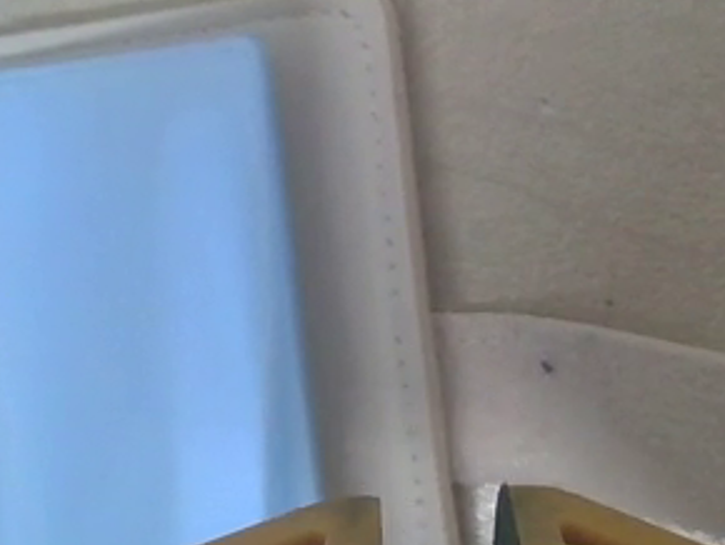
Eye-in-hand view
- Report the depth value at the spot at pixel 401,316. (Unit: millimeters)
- About 126 mm from the camera.
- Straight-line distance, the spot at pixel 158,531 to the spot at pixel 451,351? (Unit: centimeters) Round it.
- It comes to 5 cm.
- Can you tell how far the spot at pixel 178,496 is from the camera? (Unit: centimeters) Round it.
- 14 cm or so.
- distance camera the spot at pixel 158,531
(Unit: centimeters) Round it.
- It's 14 cm away.
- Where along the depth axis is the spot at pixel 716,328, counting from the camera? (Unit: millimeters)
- 111 mm, roughly.
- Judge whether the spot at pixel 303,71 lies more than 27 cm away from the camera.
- no
